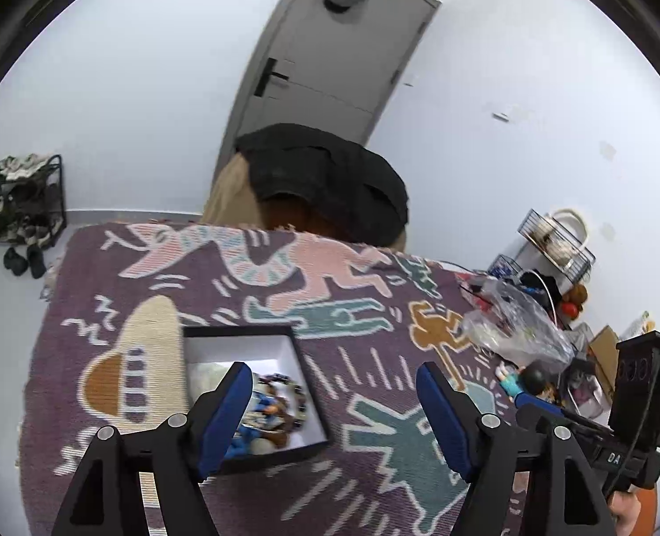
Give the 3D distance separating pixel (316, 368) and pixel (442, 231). 106.5 centimeters.
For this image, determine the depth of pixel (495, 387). 38.1 centimeters.
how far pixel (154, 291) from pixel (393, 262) 42.7 centimeters.
